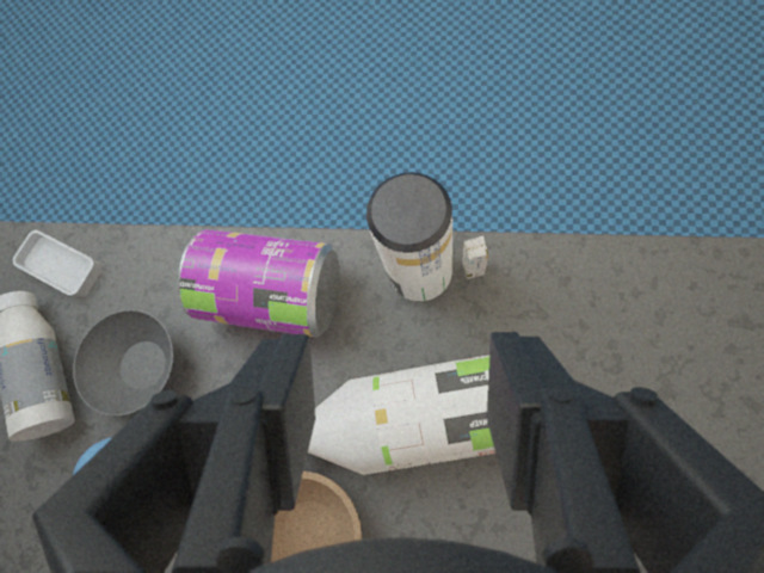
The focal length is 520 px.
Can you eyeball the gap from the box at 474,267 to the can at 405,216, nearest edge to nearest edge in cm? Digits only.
1.0
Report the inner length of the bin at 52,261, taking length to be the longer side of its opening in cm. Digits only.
7.4
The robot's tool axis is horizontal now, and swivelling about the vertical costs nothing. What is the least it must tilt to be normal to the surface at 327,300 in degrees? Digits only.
0
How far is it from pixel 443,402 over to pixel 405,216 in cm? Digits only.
12.7
